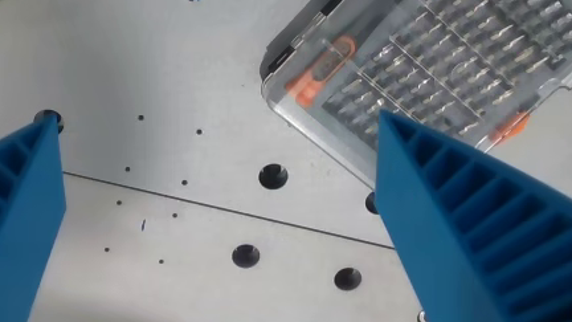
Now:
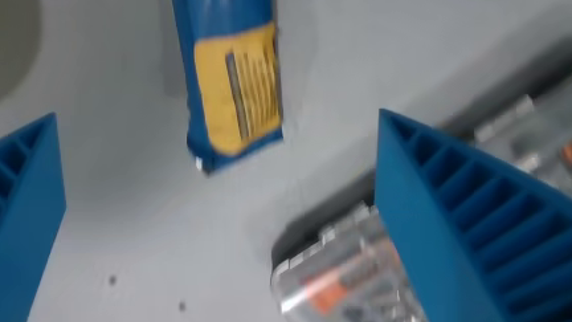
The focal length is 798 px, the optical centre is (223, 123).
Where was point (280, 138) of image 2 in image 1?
out of view
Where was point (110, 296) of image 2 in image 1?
[141, 132]
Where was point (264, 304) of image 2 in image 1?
[263, 118]
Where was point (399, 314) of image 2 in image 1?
[367, 99]
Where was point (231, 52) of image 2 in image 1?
out of view
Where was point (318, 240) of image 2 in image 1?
[292, 51]
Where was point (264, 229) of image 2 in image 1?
[250, 53]
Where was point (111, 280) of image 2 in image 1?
[140, 118]
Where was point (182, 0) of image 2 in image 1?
out of view
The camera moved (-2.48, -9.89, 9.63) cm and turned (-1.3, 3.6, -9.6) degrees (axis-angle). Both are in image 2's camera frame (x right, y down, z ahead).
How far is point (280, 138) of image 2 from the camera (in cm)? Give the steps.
Same point in image 1: out of view, so can't triangulate
Depth by eye: about 33.6 cm
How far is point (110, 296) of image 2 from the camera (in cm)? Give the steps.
Same point in image 1: (141, 132)
Lens distortion: small
Corrected for the turn = (141, 132) rotated by (1.3, -3.6, 9.6) degrees = (91, 96)
Disparity in y = 96 - 296 = -200 px
Pixels from centre = 96 - 123 = -27 px
Depth = (focal length * move down - pixels from centre * move ahead) / disparity = (798 * (-9.89) - (-27) * 9.63) / (-200) = (-7892.22 - (-260.01)) / (-200) = -7632.21 / (-200) = 38.2 cm
